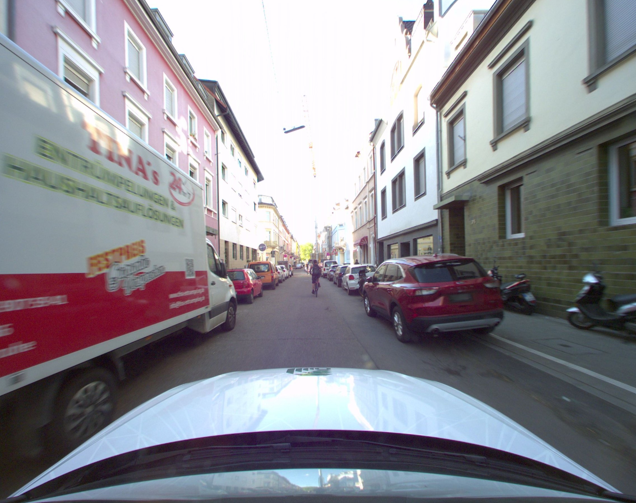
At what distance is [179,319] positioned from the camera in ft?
12.3

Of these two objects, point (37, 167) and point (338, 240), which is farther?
point (338, 240)

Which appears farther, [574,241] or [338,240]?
[338,240]

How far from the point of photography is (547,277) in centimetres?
665

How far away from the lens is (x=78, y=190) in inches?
90.1

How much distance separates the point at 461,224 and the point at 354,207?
73.5 ft

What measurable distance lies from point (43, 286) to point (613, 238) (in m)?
8.22

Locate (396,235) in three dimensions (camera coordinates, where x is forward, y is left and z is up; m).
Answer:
(17.20, -4.79, 0.95)

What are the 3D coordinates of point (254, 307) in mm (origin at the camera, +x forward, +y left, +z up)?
(9936, 2401, -2067)

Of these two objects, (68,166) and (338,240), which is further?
(338,240)

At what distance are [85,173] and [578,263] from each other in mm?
8385

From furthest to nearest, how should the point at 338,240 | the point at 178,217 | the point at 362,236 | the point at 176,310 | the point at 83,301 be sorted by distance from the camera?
1. the point at 338,240
2. the point at 362,236
3. the point at 178,217
4. the point at 176,310
5. the point at 83,301

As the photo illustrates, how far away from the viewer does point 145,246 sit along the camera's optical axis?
3134mm

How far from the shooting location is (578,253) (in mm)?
5961

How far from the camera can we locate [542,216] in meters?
6.85

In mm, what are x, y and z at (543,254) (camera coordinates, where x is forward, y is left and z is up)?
(6817, -5394, -96)

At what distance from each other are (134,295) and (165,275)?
0.69 meters

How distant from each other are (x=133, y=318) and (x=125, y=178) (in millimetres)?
1508

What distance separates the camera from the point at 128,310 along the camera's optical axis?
2.73 metres

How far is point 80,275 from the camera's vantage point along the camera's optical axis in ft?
7.22

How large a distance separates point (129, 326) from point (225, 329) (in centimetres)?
383

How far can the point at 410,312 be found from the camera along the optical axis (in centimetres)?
491

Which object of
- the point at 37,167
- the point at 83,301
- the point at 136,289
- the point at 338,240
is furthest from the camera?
the point at 338,240
